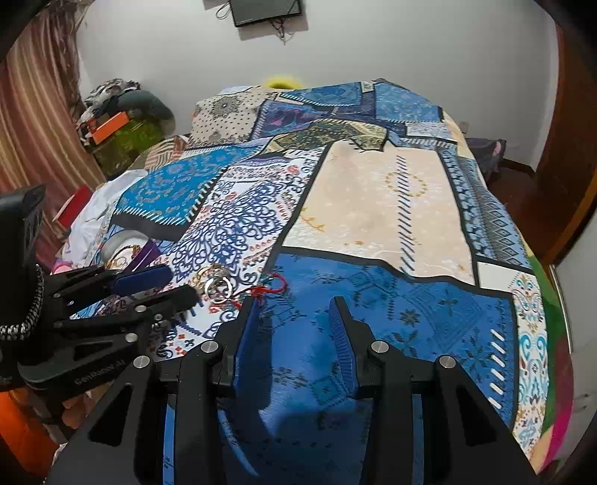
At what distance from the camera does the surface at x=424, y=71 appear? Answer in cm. Its depth is about 92.1 cm.
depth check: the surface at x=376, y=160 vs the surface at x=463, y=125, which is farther Probably the surface at x=463, y=125.
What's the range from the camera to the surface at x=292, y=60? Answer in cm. That's 106.8 cm.
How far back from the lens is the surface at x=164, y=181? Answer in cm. Looks like 36.9 cm.
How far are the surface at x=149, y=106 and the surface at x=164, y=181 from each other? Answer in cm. Looks like 144.1 cm.
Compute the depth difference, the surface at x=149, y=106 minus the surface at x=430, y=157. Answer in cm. The surface at x=149, y=106 is 90.2 cm farther back.
